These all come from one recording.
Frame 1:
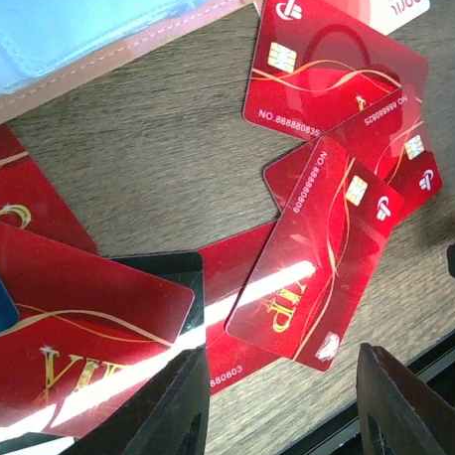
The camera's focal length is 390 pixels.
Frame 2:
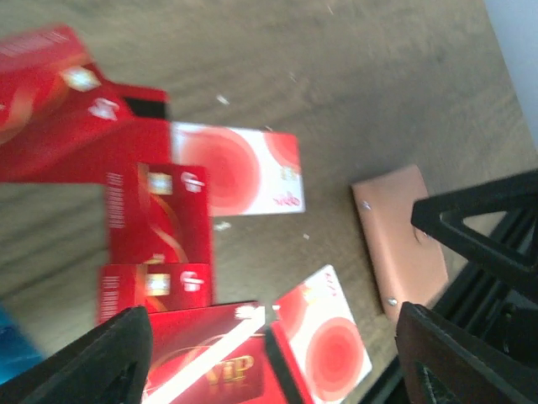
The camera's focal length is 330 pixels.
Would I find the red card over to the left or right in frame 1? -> right
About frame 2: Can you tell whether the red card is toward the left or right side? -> left
